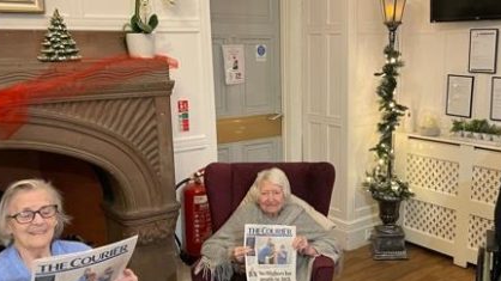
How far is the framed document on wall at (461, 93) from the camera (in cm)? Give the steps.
Edge pixels: (461, 74), (458, 117)
Actual size ≈ 30.3 cm
Size in pixels = √((461 − 458)² + (117 − 74)²) = 43 px
Focal length ≈ 620 px
Distance = focal length × actual size / size in pixels = 620 × 30.3 / 43 = 436.9 cm
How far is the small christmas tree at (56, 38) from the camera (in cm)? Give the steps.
Edge pixels: (56, 8), (56, 62)
Actual size ≈ 24.8 cm
Size in pixels = 62 − 8 = 54 px
Distance = focal length × actual size / size in pixels = 620 × 24.8 / 54 = 284.7 cm
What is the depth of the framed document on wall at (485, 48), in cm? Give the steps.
Edge pixels: (484, 28), (482, 73)
Actual size ≈ 30.3 cm
Size in pixels = √((484 − 482)² + (73 − 28)²) = 45 px
Distance = focal length × actual size / size in pixels = 620 × 30.3 / 45 = 417.5 cm
